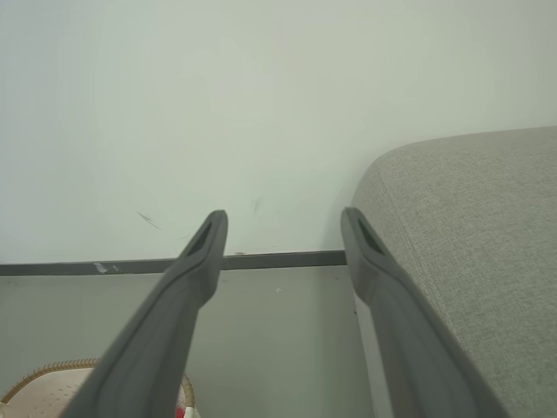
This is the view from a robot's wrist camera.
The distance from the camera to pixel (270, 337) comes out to 22.3 in.
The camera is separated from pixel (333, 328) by 22.3 in.
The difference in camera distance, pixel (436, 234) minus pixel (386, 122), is -7.9 in.
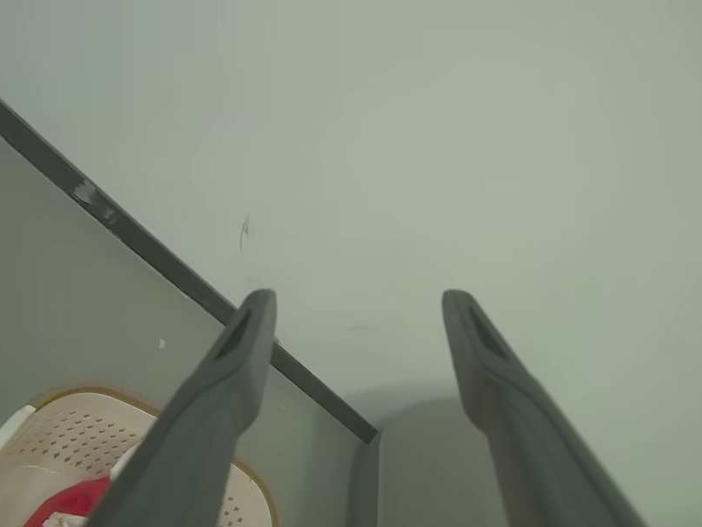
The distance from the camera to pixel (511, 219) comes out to 23.7 in.
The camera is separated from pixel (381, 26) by 19.3 in.
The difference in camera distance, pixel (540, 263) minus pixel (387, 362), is -5.8 in.
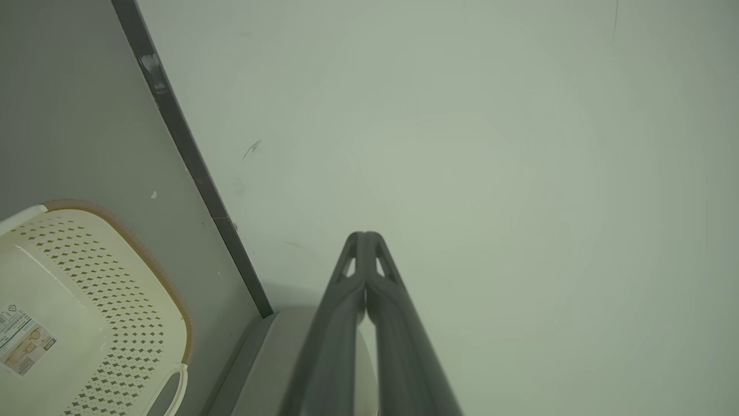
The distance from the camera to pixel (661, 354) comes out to 28.3 in.
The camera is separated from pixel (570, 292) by 26.2 in.
